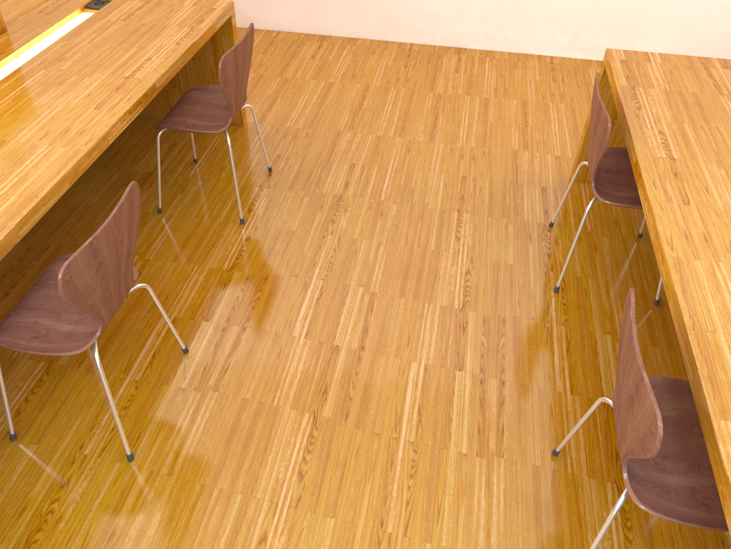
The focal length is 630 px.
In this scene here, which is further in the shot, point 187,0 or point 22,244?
point 187,0

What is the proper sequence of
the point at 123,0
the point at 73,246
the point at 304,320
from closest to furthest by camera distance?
the point at 304,320, the point at 73,246, the point at 123,0

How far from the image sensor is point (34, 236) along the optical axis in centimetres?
253

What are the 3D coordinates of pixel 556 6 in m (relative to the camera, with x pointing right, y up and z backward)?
(1.15, 1.62, -3.82)

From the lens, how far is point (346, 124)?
3280 millimetres

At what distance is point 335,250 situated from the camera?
2509mm

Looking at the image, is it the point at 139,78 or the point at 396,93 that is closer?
the point at 139,78

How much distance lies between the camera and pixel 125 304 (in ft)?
7.39

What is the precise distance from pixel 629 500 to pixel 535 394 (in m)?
0.40

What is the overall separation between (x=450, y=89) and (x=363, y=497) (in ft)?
8.39

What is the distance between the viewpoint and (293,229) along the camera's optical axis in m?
2.61

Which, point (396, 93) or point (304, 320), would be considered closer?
point (304, 320)

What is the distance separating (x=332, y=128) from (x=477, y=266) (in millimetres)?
1221

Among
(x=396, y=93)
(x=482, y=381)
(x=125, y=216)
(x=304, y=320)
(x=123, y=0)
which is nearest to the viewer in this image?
(x=125, y=216)

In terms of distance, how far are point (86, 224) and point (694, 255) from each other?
2.22 metres

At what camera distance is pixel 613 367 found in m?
2.09

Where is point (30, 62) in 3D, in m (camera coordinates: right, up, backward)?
(-1.23, 0.78, -2.33)

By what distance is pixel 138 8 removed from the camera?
2.77 metres

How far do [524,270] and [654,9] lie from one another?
7.53 feet

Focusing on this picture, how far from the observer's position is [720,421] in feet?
3.96

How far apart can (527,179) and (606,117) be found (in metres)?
0.99

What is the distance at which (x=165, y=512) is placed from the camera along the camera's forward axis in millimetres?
1677

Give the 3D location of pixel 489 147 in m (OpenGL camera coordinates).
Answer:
(0.61, 0.63, -3.14)
